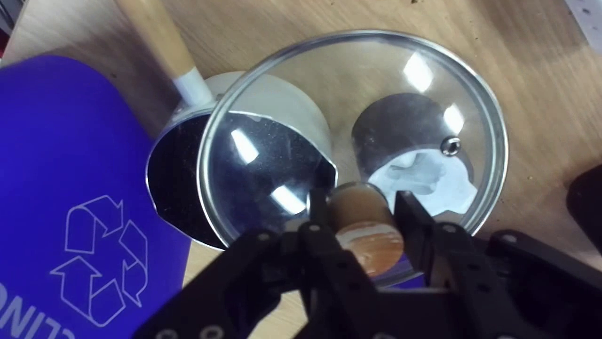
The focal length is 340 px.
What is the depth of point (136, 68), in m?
0.318
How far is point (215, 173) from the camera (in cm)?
21.0
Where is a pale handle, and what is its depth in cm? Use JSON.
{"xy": [147, 14], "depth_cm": 21.8}
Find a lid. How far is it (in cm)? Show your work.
Location: (410, 113)
Opposite edges: (202, 141), (505, 127)
Apparent size = √((505 - 202)² + (141 - 127)²) = 303 px
Actual size ≈ 17.4 cm
Depth = focal length × actual size / apparent size = 340 × 17.4 / 303 = 19.5 cm
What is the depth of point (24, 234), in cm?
20.1
